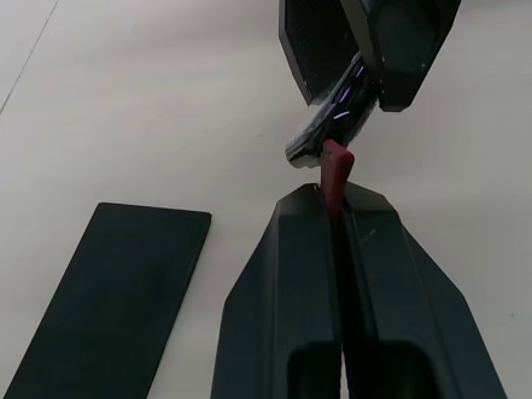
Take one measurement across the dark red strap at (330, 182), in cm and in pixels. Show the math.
Physical size ≈ 1.1 cm
Edge pixels: (325, 204), (340, 145)
Size in pixels = √((340 - 325)² + (204 - 145)²) = 61 px
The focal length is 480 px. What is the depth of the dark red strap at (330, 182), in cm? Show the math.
Distance from the camera = focal length · physical size / size in pixels = 480 · 1.1 / 61 = 8.7 cm
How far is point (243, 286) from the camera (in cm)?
6.8
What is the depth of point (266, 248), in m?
0.074
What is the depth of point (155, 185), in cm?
21.4
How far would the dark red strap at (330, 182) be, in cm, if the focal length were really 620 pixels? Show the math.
Distance from the camera = focal length · physical size / size in pixels = 620 · 1.1 / 61 = 11.2 cm
